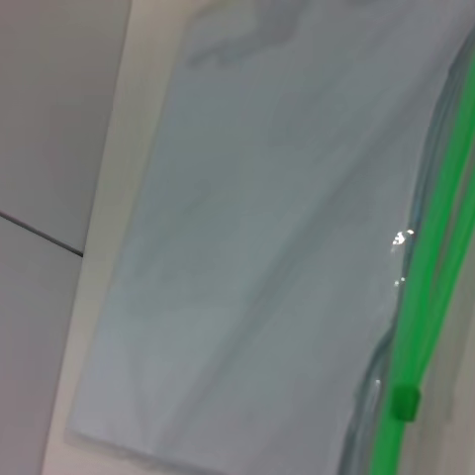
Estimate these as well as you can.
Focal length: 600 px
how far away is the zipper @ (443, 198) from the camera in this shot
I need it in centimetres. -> 28.0 centimetres
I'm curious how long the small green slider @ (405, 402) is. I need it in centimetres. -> 1.5 centimetres
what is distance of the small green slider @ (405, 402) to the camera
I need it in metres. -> 0.257 metres
